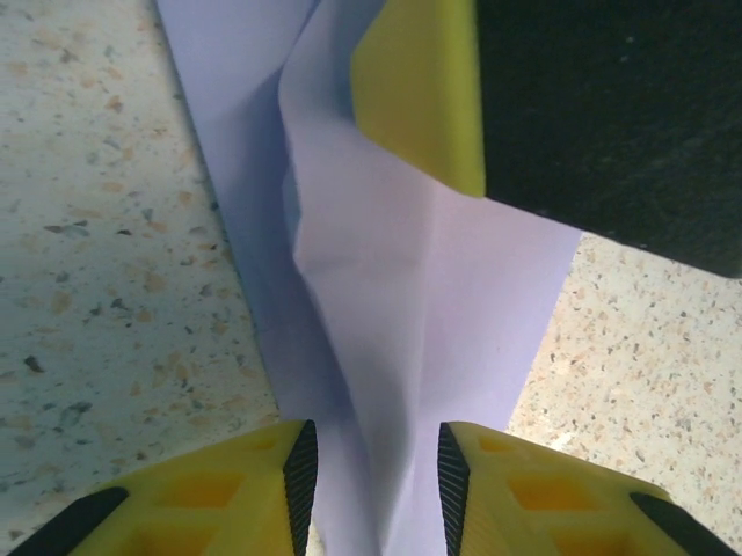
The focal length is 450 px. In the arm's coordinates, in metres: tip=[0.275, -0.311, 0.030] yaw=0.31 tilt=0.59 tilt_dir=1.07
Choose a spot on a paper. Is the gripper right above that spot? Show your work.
Paper: pixel (413, 329)
Where the gripper would land: (343, 411)
Error right in the picture ~ 0.019 m
Error up in the picture ~ 0.019 m
Picture right, in the arm's axes = (cos(yaw), sin(yaw)) = (cos(0.31), sin(0.31)) = (0.952, 0.305)
Picture up, in the arm's axes = (-sin(yaw), cos(yaw)) = (-0.305, 0.952)
Move = error right * picture right + error up * picture up = 0.019 * (0.952, 0.305) + 0.019 * (-0.305, 0.952) = (0.012, 0.024) m
Target = tip + move = (0.275, -0.311) + (0.012, 0.024) = (0.287, -0.287) m
Distance to move = sqrt(0.012**2 + 0.024**2) = 0.027 m
Lined up (within 0.02 m)? 0.027 >= 0.02, so no
